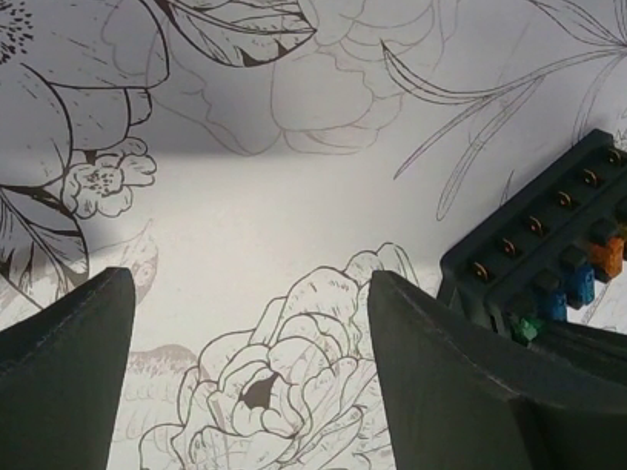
Question: What distance is point <28, 284> from the camera at? Roughly is fine.
Answer: about 15cm

Question: What is the distance between the camera and point <444, 363>? Roughly is fine.
Answer: about 9cm

Question: Can you tell how much farther the camera is from point <314, 463> than from point <252, 14>? Roughly is fine.
Answer: about 11cm

Question: What's the depth of point <137, 57> in this frame? Roughly is fine.
Answer: about 14cm

Question: what depth is point <283, 452> at
Roughly is fine.
Answer: about 24cm

Question: Can you tell how far point <97, 429> is from the camera? Roughly is fine.
Answer: about 12cm

